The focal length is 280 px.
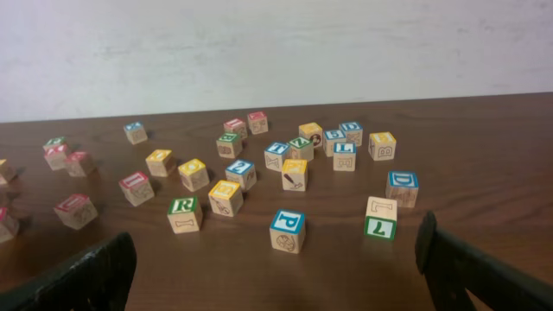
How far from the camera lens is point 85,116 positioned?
67.2 centimetres

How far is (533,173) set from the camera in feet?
1.188

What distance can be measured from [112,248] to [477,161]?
1.506 feet

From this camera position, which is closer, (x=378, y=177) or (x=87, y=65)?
(x=378, y=177)

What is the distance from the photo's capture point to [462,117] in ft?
1.653

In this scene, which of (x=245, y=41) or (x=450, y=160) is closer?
(x=450, y=160)

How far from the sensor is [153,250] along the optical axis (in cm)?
31.0

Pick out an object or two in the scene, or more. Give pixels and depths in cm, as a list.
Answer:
- green-faced cube (379, 226): 28.9 cm

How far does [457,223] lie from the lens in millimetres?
304

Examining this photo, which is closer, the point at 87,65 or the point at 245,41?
the point at 245,41

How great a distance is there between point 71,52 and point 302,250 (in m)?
0.638

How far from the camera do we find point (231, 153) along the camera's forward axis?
1.484 feet

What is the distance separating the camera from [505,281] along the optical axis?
63 mm

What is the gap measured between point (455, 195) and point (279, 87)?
15.16 inches

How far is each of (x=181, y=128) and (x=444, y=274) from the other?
0.554 meters

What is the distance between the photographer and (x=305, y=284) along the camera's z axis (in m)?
0.260

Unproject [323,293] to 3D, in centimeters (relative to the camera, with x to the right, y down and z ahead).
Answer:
(4.5, 12.5, 25.1)

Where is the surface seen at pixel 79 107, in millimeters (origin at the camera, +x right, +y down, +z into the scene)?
(-461, -111, 661)
